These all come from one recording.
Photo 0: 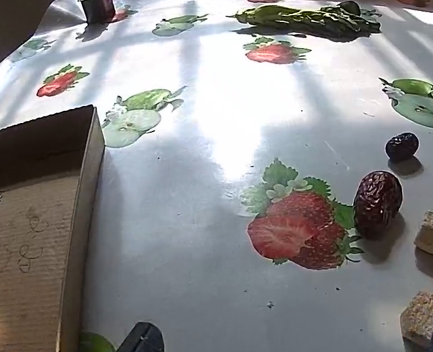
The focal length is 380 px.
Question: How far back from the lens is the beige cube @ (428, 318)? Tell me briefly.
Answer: Looks like 5.6 in.

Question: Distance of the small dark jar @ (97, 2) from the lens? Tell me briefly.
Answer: 23.1 in.

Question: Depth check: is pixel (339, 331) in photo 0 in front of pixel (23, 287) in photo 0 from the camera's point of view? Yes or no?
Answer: yes

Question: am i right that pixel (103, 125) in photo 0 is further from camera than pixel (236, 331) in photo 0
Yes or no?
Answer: yes

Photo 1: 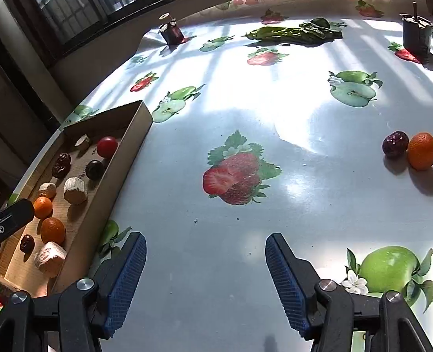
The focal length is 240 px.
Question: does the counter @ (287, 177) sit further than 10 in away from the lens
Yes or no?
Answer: no

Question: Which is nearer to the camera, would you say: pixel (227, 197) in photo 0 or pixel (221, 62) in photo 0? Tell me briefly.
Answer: Closer: pixel (227, 197) in photo 0

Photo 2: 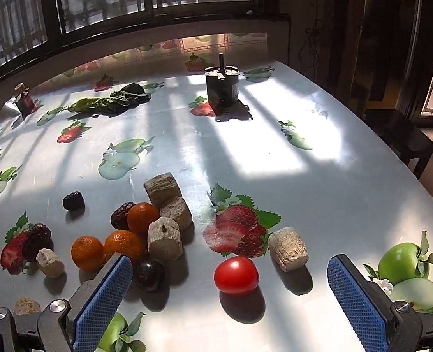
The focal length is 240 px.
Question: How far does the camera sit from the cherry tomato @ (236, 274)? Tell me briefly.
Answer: It's roughly 6.0 in from the lens.

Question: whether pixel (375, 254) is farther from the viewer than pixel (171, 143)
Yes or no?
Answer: no

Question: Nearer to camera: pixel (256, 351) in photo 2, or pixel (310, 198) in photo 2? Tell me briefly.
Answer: Pixel (256, 351) in photo 2 is closest.

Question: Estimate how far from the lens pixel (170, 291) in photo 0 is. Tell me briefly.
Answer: I'd say 7.7 in.

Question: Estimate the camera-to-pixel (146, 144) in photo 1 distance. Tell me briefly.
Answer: The camera is 12.1 in from pixel (146, 144) in photo 1.

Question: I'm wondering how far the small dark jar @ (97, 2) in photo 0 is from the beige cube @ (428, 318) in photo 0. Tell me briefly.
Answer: Just about 25.9 in.

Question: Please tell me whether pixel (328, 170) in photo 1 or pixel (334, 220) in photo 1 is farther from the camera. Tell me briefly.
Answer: The more distant is pixel (328, 170) in photo 1.

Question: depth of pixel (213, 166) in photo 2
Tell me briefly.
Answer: Estimated at 11.0 in.

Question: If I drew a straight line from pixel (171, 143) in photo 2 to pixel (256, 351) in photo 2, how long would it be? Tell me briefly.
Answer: Best guess: 10.6 in.

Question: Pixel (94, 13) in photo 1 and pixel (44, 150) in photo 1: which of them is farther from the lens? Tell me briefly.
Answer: Pixel (94, 13) in photo 1, it's more distant.

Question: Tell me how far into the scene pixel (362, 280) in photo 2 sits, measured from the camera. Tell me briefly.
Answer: Looks like 2.9 in.

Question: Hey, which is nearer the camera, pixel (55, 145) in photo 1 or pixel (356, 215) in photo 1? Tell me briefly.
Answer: That would be pixel (356, 215) in photo 1.

